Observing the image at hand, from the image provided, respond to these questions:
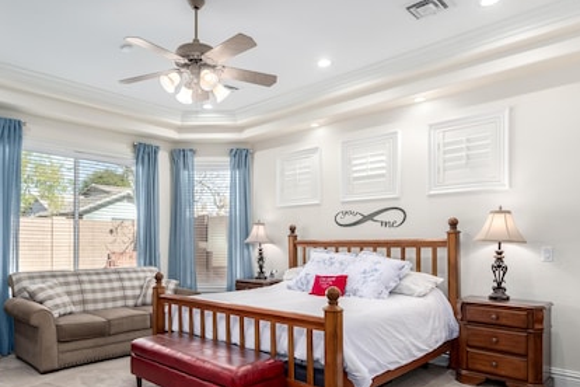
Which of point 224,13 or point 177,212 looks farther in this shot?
point 177,212

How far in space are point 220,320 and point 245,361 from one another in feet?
2.46

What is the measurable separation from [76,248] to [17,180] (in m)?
1.10

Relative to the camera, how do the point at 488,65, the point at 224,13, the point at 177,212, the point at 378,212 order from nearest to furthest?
the point at 224,13
the point at 488,65
the point at 378,212
the point at 177,212

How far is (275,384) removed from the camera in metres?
2.74

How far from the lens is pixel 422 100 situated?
4.75 metres

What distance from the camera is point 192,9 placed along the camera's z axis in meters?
3.30

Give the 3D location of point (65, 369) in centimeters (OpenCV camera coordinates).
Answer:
(-213, 166, 379)

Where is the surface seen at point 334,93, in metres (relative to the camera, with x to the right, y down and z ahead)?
(0.45, -1.07, 5.02)

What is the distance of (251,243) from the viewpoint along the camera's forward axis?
5875mm

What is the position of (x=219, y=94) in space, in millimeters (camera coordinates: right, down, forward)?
(-540, -724, 3292)

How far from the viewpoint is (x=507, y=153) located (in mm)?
4218

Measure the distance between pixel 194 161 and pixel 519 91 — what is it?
3.93 metres

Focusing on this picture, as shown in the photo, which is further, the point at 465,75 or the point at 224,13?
the point at 465,75

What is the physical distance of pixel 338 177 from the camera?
17.8 ft

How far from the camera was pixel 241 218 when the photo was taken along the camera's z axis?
6.12m

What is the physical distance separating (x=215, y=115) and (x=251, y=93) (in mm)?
878

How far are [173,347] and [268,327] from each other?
717 mm

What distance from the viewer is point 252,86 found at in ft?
16.7

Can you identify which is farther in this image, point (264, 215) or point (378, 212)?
point (264, 215)

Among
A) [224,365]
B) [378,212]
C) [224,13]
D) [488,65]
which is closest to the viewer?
[224,365]

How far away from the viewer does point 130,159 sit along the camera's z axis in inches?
228

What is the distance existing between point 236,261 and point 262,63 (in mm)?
2741
